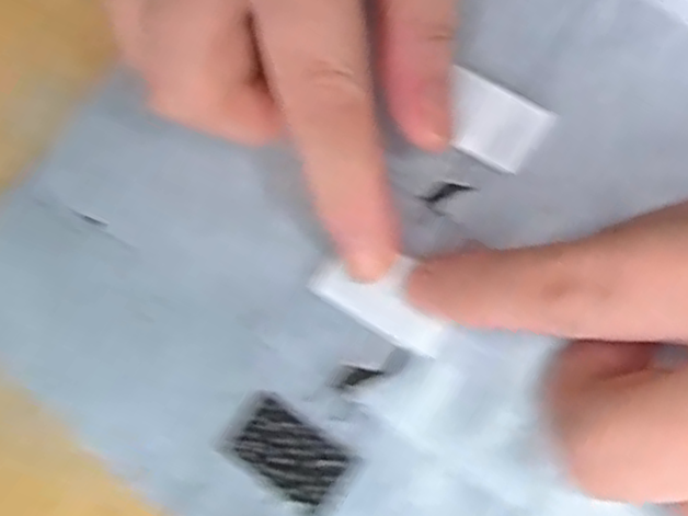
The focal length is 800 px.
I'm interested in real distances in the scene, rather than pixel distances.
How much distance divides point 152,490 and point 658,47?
16.3 centimetres

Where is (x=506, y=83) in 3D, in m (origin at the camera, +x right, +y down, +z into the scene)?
(0.041, -0.044, 0.198)

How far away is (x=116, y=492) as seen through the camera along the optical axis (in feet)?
0.644

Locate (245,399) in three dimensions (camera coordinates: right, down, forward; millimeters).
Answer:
(-22, 33, 196)

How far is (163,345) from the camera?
20.2 centimetres

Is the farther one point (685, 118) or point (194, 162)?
point (194, 162)

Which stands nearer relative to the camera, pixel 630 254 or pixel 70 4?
pixel 630 254

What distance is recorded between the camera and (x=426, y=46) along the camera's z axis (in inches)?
7.43

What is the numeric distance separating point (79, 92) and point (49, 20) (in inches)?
0.98

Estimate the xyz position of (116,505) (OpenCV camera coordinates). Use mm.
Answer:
(-50, 56, 195)

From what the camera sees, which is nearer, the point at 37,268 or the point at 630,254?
the point at 630,254

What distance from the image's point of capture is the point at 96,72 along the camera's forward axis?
0.735ft

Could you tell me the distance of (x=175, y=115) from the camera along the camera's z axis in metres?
0.187

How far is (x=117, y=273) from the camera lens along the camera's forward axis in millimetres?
208

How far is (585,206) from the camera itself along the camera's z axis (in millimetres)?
189

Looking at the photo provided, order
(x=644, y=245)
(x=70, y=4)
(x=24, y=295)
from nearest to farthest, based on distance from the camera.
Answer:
(x=644, y=245)
(x=24, y=295)
(x=70, y=4)

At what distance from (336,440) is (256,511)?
0.023 m

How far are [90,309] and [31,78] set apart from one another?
0.068 meters

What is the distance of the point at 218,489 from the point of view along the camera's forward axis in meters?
0.191

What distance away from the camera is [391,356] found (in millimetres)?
190

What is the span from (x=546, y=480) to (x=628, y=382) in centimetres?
4.3

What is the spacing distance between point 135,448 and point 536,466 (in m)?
0.092

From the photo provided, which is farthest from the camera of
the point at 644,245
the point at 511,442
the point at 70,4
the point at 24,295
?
the point at 70,4
